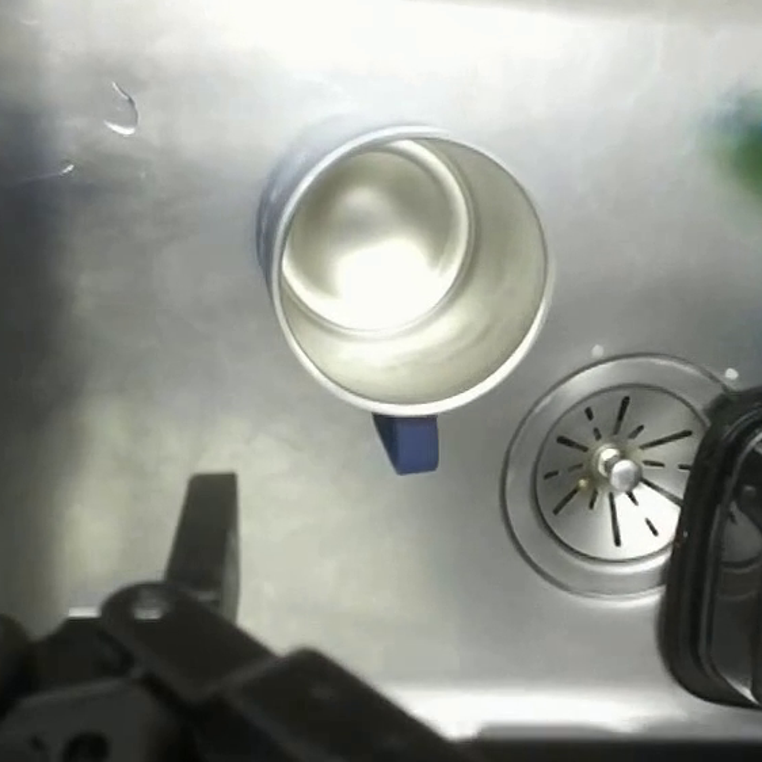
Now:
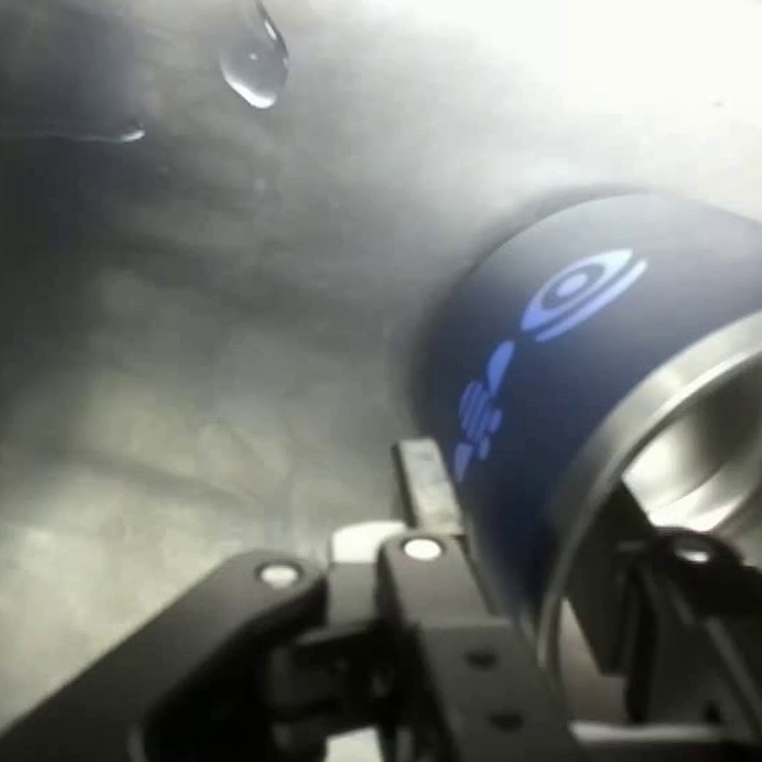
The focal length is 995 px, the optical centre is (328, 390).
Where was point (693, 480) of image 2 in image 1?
[432, 267]
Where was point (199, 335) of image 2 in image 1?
[136, 264]
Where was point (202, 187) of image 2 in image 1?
[113, 184]
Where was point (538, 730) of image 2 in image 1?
on the gripper
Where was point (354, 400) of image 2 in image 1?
[231, 276]
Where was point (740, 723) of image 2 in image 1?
on the gripper
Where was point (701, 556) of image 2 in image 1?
on the gripper
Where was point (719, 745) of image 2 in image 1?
on the gripper
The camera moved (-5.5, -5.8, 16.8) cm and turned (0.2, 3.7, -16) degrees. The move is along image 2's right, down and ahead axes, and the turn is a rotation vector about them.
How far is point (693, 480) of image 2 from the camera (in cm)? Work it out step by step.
Match in image 1: (432, 267)
Lens distortion: small
With the camera's turn undone = (432, 267) rotated by (-0.2, -3.7, 16) degrees = (397, 296)
Shift in x = 397 - 693 = -296 px
Pixels from centre = 397 - 328 = 69 px
Depth = (focal length * move right - pixels from centre * move ahead) / shift = (995 * (-5.5) - 69 * 16.8) / (-296) = (-5472.5 - 1159.2) / (-296) = -6631.7 / (-296) = 22.4 cm
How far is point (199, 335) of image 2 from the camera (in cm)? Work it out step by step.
Match in image 1: (136, 264)
Lens distortion: small
With the camera's turn undone = (136, 264) rotated by (-0.2, -3.7, 16) degrees = (112, 208)
Shift in y = 208 - 335 = -127 px
Pixels from centre = 208 - 390 = -182 px
Depth = (focal length * move down - pixels from centre * move ahead) / shift = (995 * (-5.8) - (-182) * 16.8) / (-127) = (-5771 - (-3057.6)) / (-127) = -2713.4 / (-127) = 21.4 cm
